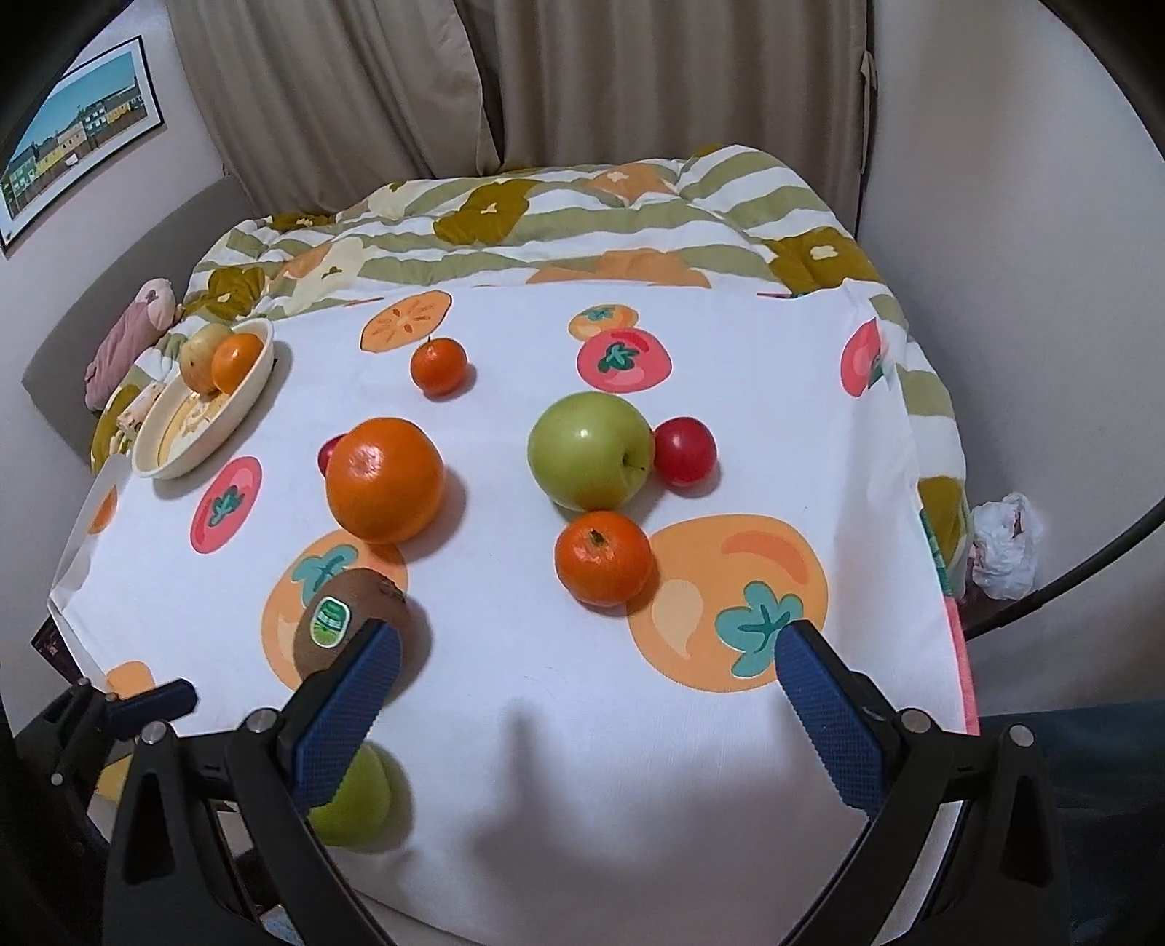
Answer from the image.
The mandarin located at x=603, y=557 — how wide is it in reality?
approximately 1.4 inches
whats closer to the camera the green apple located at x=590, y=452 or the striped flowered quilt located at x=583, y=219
the green apple
